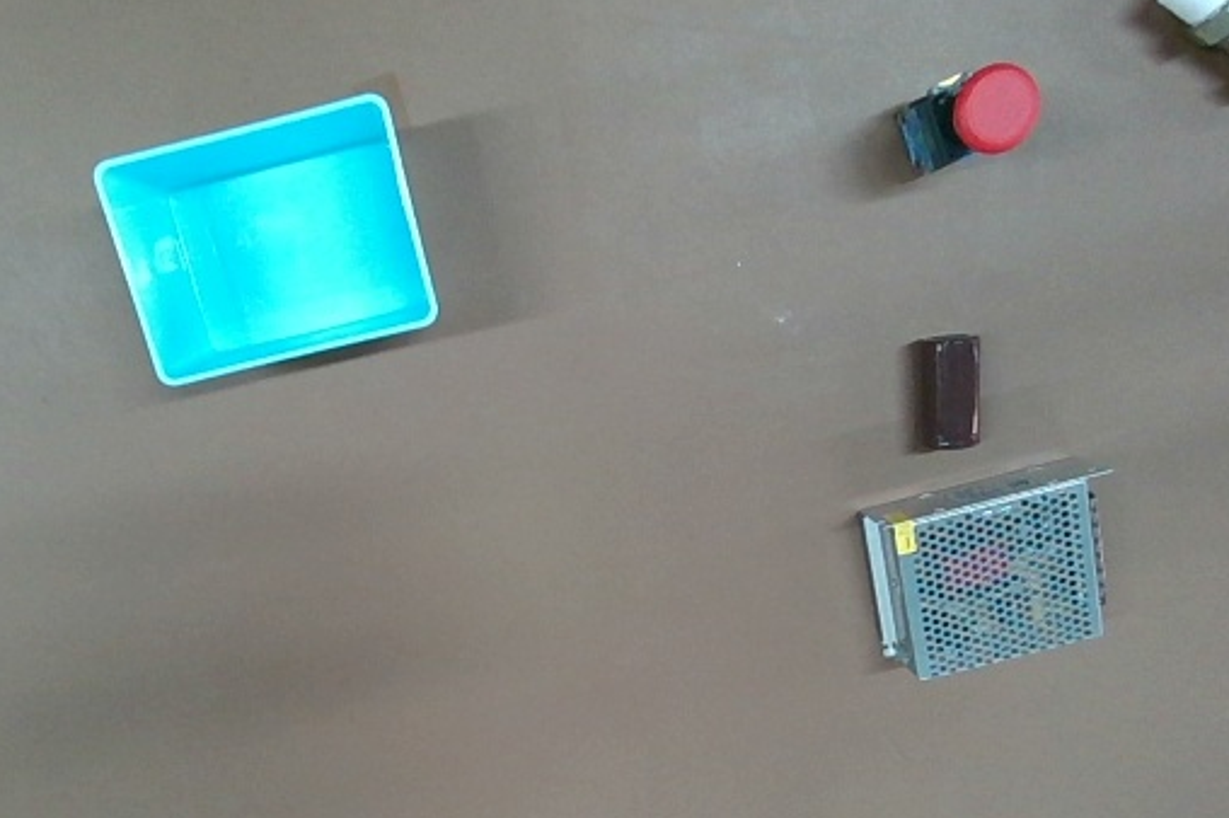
How wide must the gripper open to fit around the red button?
a: 13 millimetres
b: 7 millimetres
c: 22 millimetres
d: 39 millimetres
Answer: d
